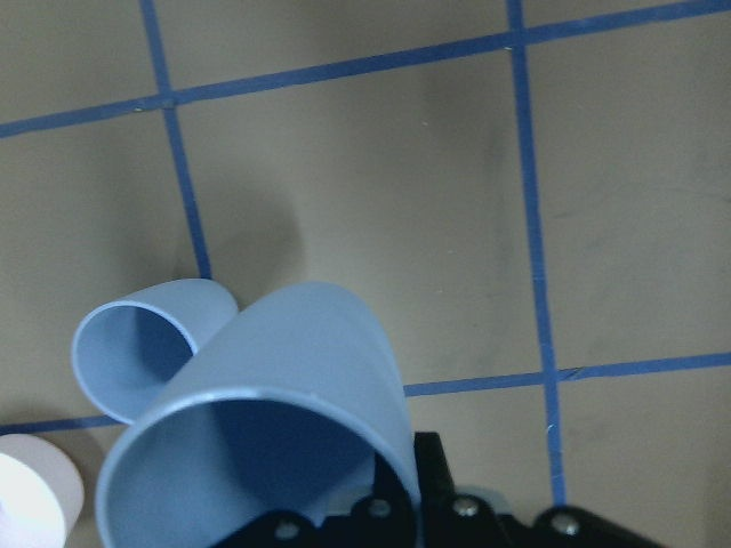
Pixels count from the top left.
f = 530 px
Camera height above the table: 37.7 centimeters
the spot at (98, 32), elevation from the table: 0.0 centimeters
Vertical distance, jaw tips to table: 23.4 centimeters
